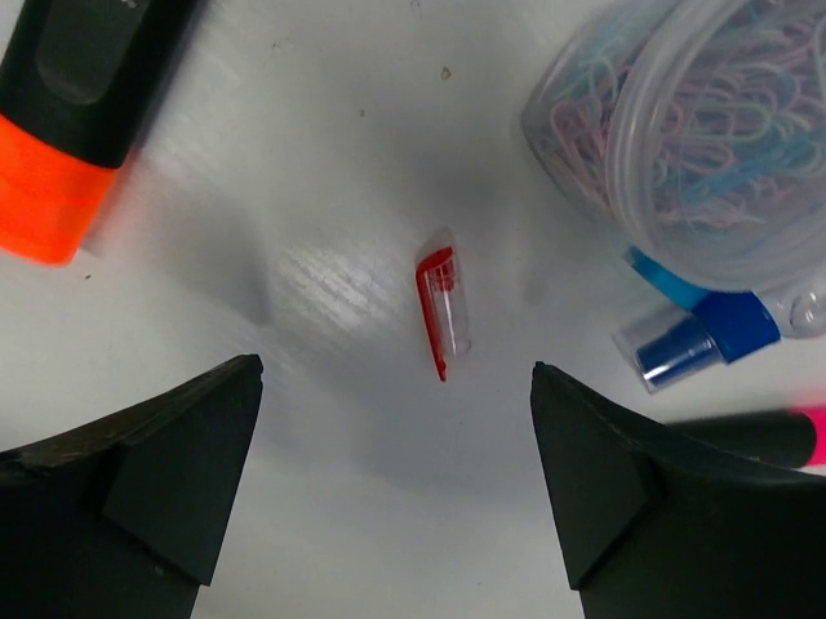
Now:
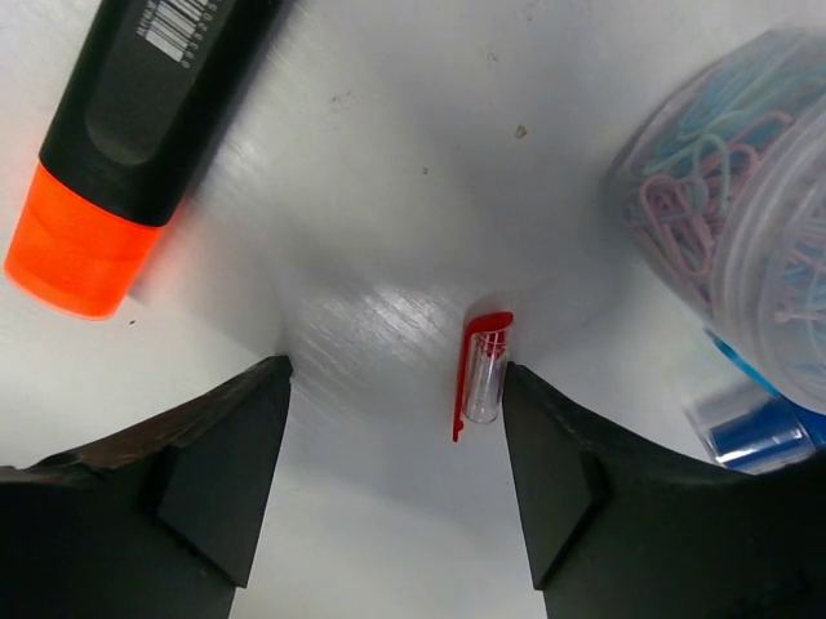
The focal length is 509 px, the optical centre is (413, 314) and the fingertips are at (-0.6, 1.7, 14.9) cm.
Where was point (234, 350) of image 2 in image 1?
[193, 301]
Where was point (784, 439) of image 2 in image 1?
[697, 350]
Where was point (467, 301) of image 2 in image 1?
[411, 239]
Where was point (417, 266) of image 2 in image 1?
[362, 207]
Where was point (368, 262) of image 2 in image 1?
[316, 205]
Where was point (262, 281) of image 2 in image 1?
[216, 230]
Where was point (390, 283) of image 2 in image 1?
[338, 225]
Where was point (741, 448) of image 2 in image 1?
[663, 363]
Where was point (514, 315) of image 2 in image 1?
[453, 249]
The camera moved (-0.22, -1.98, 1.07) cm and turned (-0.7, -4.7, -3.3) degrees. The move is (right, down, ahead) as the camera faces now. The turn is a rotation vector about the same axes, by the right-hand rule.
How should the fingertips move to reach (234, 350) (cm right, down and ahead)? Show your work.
Match in image 1: (193, 301)
Lens distortion: small
Without the rotation = (193, 301) rotated by (0.7, 4.7, 3.3) degrees = (242, 284)
Disparity in y = 284 − 350 = -66 px
Pixels from centre = 284 − 314 = -30 px
Depth = (focal length × move down − pixels from centre × move ahead) ÷ disparity = (509 × (-1.98) − (-30) × 1.07) ÷ (-66) = (-1007.82 − (-32.1)) ÷ (-66) = -975.72 ÷ (-66) = 14.8 cm
Right of the camera = (x − centre x) × depth ÷ focal length = (234 − 413) × 14.8 ÷ 509 = -5.2 cm
Down from the camera = (y − centre y) × depth ÷ focal length = (350 − 314) × 14.8 ÷ 509 = 1.0 cm
Offset = (right, down, depth) − fingertips = (-5.2, 1.0, 14.8) − (-0.6, 1.7, 14.9) = (-4.6, -0.7, -0.1) cm
Between the fingers? maybe
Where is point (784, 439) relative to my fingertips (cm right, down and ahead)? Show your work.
Match in image 1: (697, 350)
Lens distortion: small
Without the rotation = (697, 350) rotated by (0.7, 4.7, 3.3) degrees = (752, 364)
Disparity in y = 364 − 439 = -75 px
Pixels from centre = 364 − 314 = 50 px
Depth = (focal length × move down − pixels from centre × move ahead) ÷ disparity = (509 × (-1.98) − 50 × 1.07) ÷ (-75) = (-1007.82 − 53.5) ÷ (-75) = -1061.32 ÷ (-75) = 14.2 cm
Right of the camera = (x − centre x) × depth ÷ focal length = (784 − 413) × 14.2 ÷ 509 = 10.4 cm
Down from the camera = (y − centre y) × depth ÷ focal length = (439 − 314) × 14.2 ÷ 509 = 3.5 cm
Offset = (right, down, depth) − fingertips = (10.4, 3.5, 14.2) − (-0.6, 1.7, 14.9) = (11.0, 1.8, -0.7) cm
Between the fingers? no
